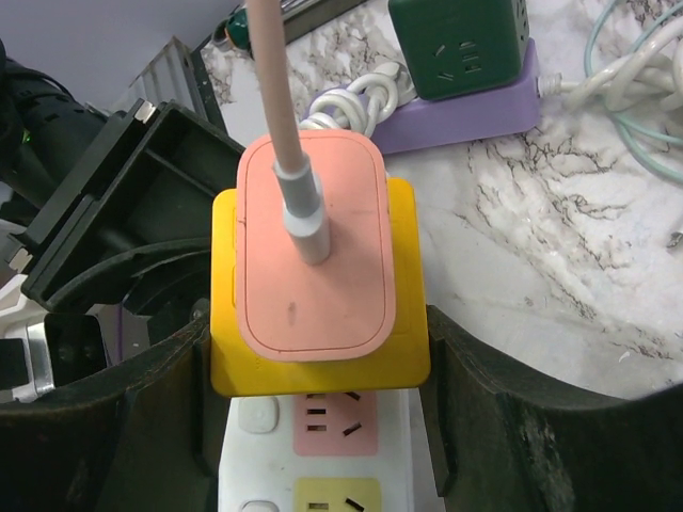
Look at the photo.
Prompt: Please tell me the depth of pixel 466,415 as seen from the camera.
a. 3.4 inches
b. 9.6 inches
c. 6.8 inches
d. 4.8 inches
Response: a

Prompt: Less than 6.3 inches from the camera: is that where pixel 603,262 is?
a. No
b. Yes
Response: a

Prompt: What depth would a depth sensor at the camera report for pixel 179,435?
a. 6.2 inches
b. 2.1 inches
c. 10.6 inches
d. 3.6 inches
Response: d

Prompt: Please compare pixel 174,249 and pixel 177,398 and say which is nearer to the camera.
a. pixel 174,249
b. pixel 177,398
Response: b

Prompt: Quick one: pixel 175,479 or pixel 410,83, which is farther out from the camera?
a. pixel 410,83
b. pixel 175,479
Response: a

